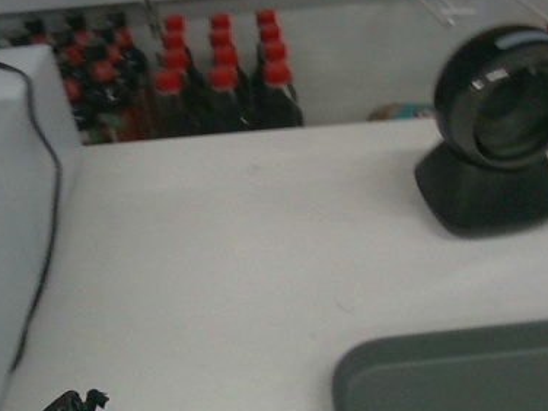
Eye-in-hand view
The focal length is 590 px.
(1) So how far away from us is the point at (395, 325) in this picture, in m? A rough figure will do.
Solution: 0.37
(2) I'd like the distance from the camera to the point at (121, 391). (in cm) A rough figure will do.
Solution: 34
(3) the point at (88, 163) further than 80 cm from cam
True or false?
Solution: False
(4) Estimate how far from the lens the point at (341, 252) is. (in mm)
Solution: 432
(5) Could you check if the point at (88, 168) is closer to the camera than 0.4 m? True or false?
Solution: False
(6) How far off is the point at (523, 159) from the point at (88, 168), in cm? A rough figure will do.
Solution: 37
